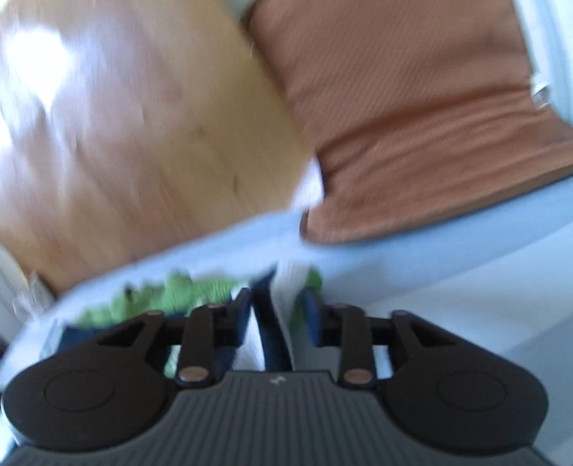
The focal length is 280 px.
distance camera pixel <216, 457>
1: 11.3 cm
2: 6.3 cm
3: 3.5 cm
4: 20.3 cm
3

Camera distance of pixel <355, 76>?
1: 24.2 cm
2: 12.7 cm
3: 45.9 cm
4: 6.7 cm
1

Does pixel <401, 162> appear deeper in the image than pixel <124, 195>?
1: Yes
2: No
2

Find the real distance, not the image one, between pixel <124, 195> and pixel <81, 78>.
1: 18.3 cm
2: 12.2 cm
1

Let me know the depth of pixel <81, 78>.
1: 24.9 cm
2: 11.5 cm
1

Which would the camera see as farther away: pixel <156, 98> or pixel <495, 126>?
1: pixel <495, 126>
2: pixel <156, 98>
2

